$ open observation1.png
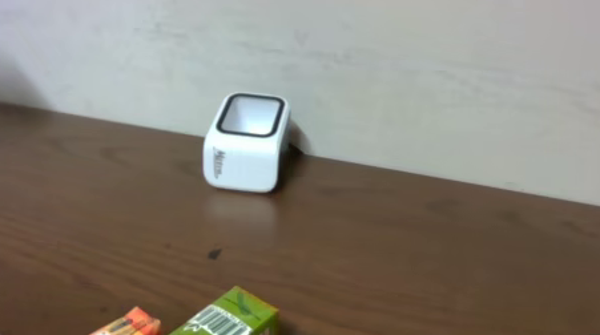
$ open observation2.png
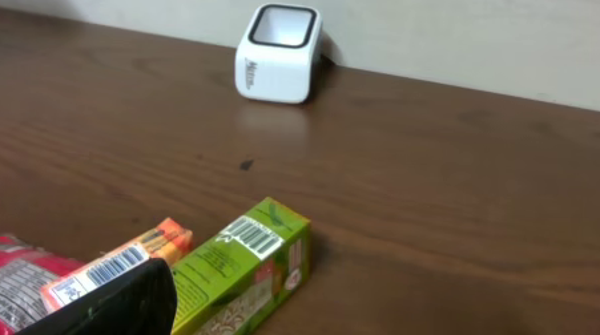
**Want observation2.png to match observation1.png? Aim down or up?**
up

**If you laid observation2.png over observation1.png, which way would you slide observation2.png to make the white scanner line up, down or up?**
down

